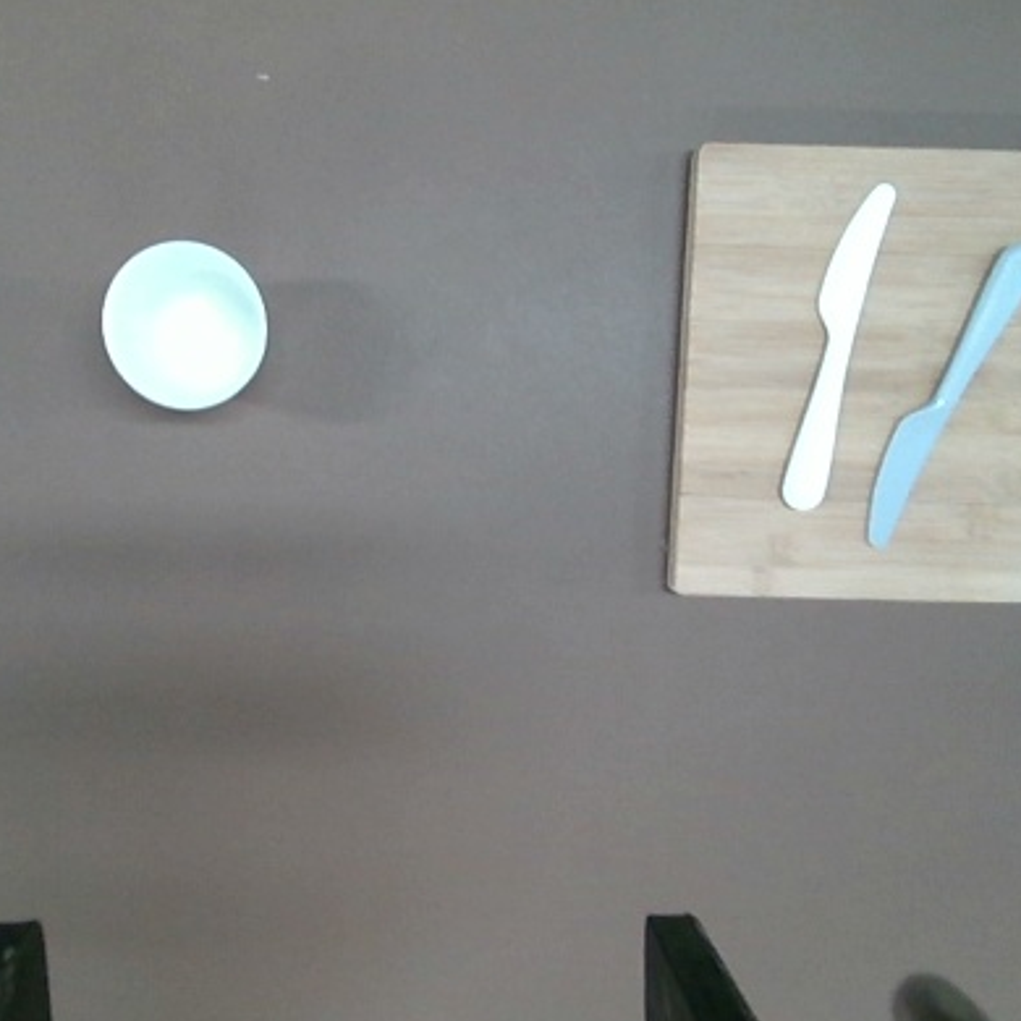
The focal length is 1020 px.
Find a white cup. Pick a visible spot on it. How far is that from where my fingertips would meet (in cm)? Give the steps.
Where the fingertips would meet: pixel (345, 933), depth: about 16.4 cm
White cup: pixel (181, 304), depth: about 52.6 cm
Ahead = object depth - fingertip depth = 52.6 - 16.4 = 36.2 cm
Right of the fingertips: about -10.9 cm
Down from the fingertips: about -19.5 cm
Distance = sqrt(ahead^2 + right^2 + down^2) = sqrt(36.2^2 + (-10.9)^2 + (-19.5)^2) = 42.5 cm
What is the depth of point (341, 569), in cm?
56.6
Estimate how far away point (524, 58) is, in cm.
52.8
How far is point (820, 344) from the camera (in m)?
0.54
